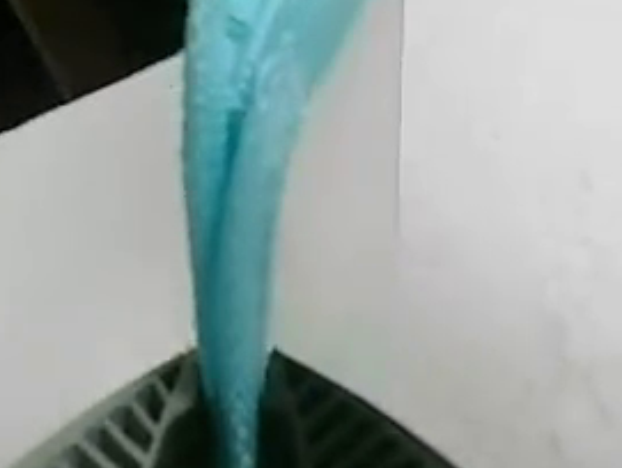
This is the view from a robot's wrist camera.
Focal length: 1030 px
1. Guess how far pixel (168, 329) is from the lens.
48.1 centimeters
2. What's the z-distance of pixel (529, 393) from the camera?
40.7 centimeters
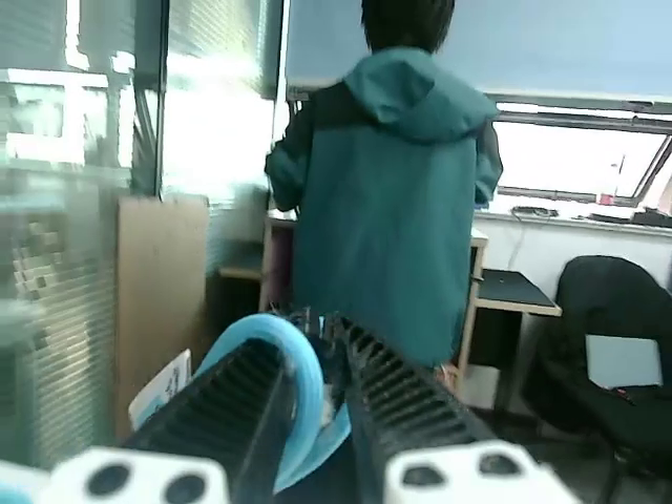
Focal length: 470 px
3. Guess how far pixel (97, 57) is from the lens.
104.6 centimeters
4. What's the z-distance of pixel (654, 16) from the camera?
177.3 centimeters
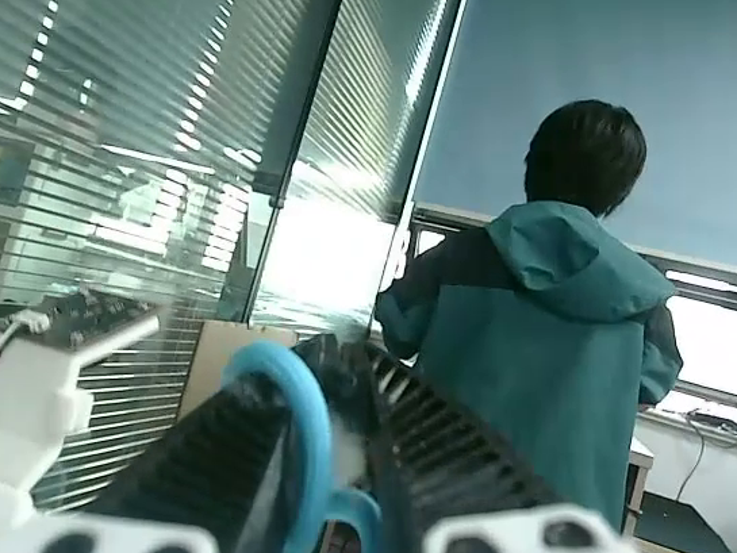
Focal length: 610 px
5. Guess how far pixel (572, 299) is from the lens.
99.3 centimeters
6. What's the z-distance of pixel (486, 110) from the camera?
209.3 centimeters
